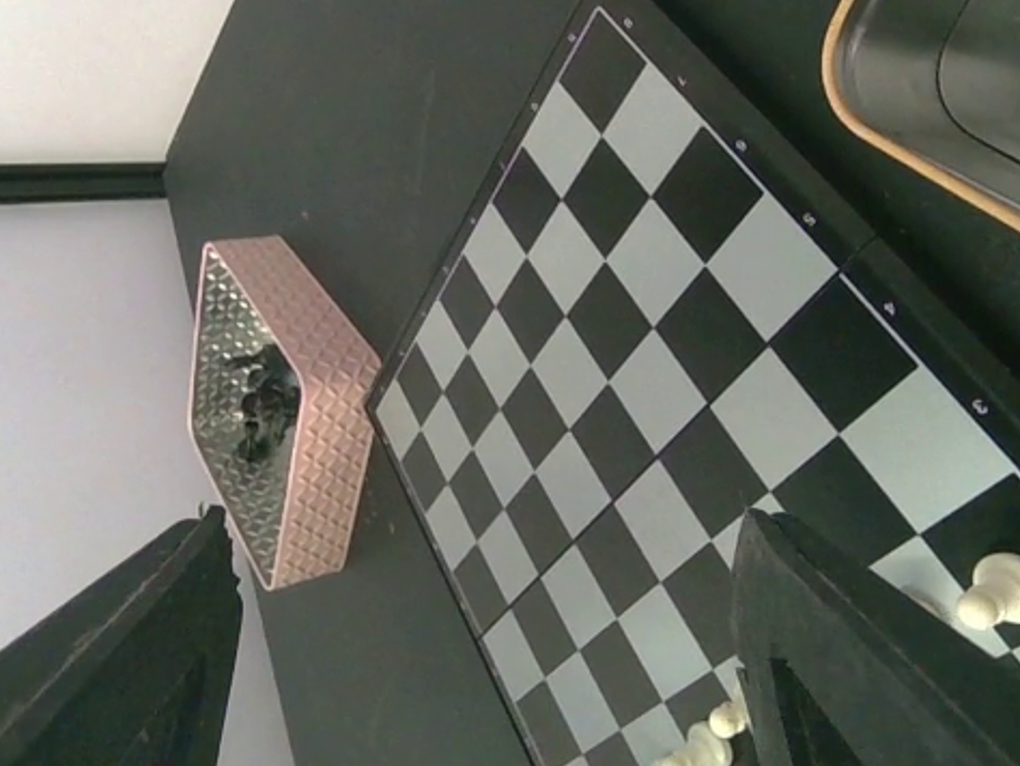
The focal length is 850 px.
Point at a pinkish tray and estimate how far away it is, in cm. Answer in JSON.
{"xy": [289, 502], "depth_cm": 48.5}
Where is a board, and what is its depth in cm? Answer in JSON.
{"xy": [663, 341], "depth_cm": 28.4}
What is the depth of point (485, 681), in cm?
41.7
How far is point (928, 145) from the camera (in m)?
0.19
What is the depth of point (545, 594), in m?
0.35
